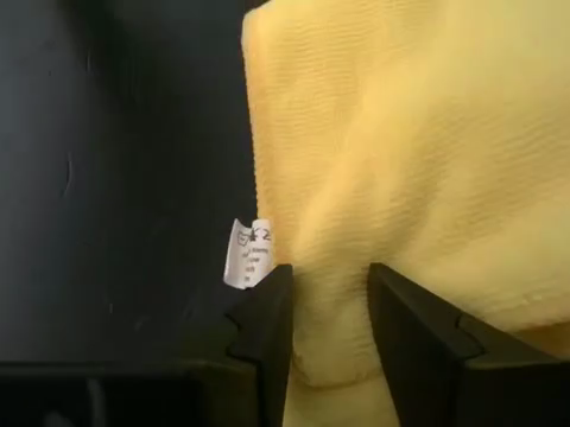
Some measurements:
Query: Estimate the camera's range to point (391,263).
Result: 10.6cm.
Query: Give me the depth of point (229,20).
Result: 17.3cm.
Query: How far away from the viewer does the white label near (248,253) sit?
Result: 12.0cm.
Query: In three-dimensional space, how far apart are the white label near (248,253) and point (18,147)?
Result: 12.1cm.
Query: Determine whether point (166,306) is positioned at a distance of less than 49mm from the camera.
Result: No.
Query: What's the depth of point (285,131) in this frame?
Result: 13.4cm.
